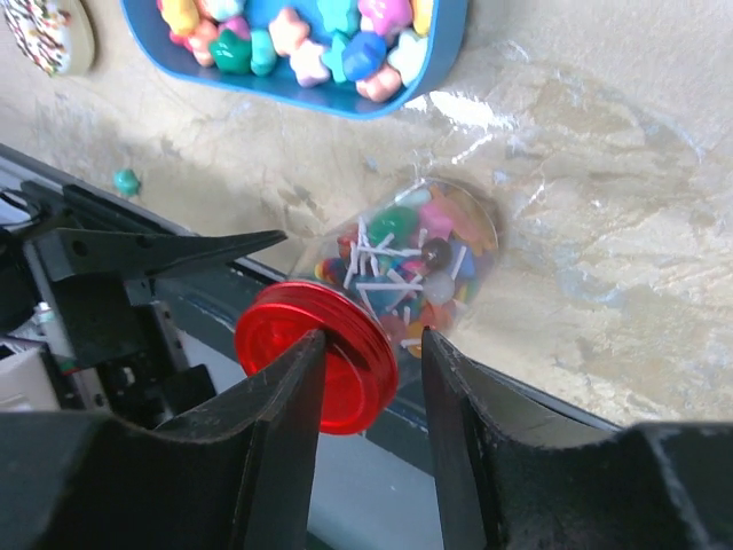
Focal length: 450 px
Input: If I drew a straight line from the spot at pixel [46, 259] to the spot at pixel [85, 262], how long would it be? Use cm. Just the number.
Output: 1.5
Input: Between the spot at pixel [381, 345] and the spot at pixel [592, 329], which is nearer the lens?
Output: spot at pixel [381, 345]
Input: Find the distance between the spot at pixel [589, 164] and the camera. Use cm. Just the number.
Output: 20.5
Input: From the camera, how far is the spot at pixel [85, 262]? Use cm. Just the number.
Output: 20.1
